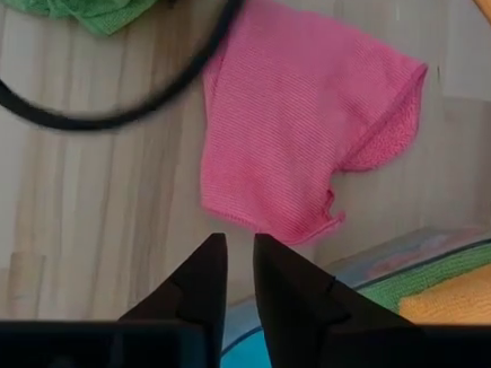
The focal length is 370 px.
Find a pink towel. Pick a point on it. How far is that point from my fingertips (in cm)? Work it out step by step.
Where the fingertips would meet: pixel (246, 254), depth ≈ 11.0 cm
Pink towel: pixel (314, 89), depth ≈ 24.8 cm
Ahead = object depth − fingertip depth = 24.8 − 11.0 = 13.8 cm
Right of the fingertips ≈ 5.9 cm
Down from the fingertips ≈ -8.8 cm
Total distance = √(ahead² + right² + down²) = √(13.8² + 5.9² + (-8.8)²) = 17.4 cm
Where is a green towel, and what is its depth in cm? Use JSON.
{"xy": [406, 283], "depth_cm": 19.7}
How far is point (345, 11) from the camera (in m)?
0.285
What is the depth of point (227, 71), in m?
0.250
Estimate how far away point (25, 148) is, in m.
0.277
